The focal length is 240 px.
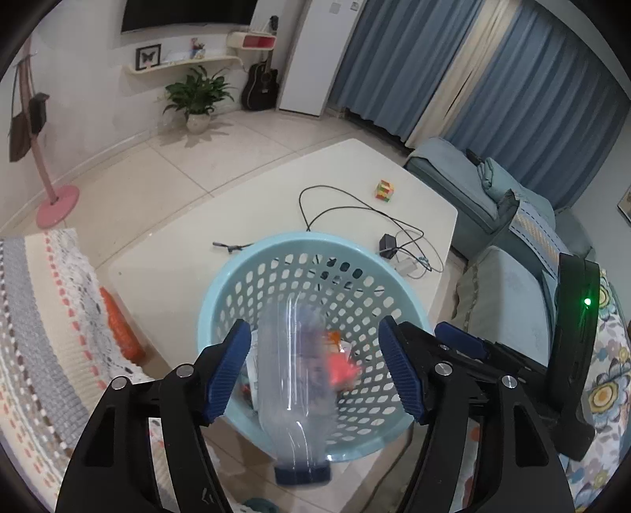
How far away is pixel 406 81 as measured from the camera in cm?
165.3

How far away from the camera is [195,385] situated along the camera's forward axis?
6.7 cm

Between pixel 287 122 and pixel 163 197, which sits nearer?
pixel 163 197

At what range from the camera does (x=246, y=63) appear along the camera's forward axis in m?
1.50

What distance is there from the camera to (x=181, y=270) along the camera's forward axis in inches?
18.69

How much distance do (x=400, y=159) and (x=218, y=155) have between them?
1652 millimetres

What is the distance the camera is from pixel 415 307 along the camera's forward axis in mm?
286

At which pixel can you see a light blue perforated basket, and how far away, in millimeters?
(299, 239), 288 millimeters

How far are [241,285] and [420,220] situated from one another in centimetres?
78.6

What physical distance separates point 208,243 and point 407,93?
220.9 centimetres

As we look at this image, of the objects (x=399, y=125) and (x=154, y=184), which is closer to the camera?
(x=154, y=184)

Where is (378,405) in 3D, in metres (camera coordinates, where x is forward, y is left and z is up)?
(0.263, -0.080, -0.183)

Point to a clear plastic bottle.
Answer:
[292, 379]

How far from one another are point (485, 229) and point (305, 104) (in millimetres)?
1894

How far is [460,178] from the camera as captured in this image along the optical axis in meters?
1.22

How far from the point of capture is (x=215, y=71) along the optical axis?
1344mm

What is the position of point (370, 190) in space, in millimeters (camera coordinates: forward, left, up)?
(865, -205, 261)

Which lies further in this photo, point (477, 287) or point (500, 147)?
point (500, 147)

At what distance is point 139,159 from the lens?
3.768ft

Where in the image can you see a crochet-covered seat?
(47, 316)
